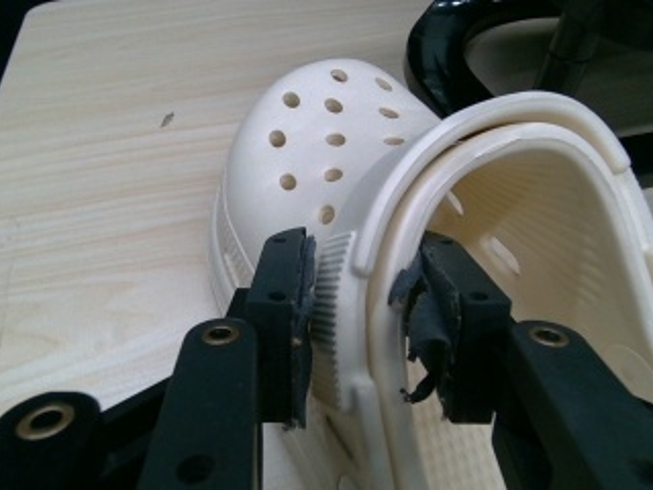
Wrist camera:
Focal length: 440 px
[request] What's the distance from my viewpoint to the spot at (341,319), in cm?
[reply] Around 8.4 cm
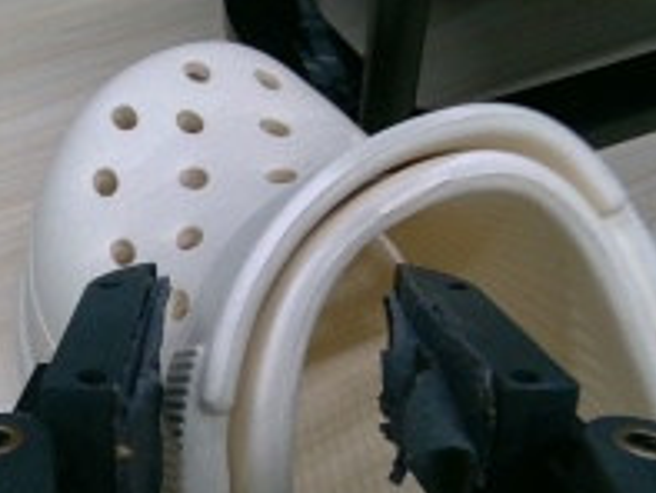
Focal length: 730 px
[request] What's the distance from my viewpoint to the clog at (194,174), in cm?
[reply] Around 16.9 cm
